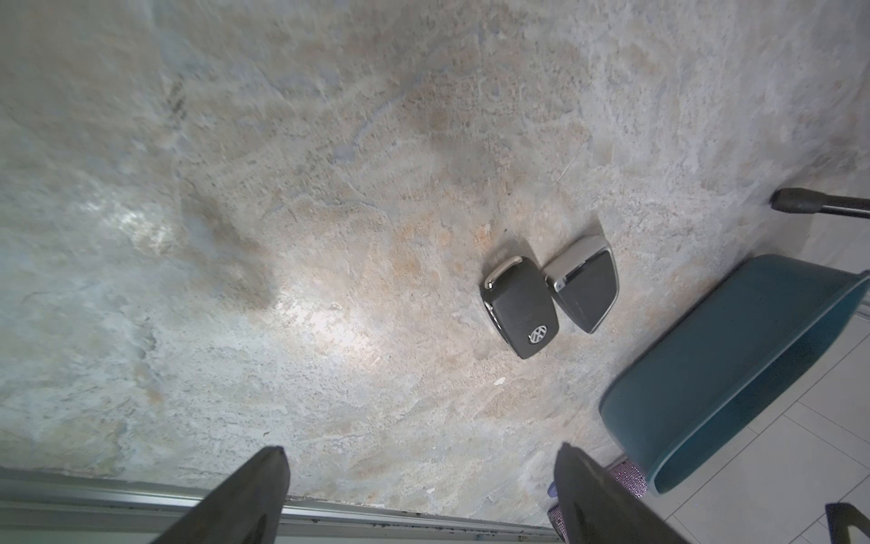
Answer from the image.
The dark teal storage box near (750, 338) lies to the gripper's right.
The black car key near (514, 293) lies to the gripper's right.
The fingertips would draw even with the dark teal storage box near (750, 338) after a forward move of 13.9 cm.
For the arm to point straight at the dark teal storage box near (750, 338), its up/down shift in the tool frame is 5.9 cm down.
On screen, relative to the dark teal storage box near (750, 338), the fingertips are lower.
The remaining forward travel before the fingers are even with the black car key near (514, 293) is 7.3 cm.
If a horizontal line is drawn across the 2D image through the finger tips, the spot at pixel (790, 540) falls below it.
